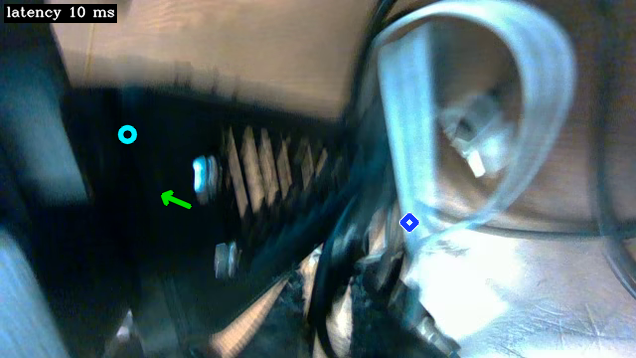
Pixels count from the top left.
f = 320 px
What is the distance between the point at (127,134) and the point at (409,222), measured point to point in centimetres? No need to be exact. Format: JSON {"estimate_cm": 18}
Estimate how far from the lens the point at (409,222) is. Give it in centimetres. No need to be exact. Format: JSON {"estimate_cm": 21}
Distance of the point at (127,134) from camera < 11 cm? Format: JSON {"estimate": true}
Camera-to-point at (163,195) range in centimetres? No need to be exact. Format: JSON {"estimate_cm": 7}
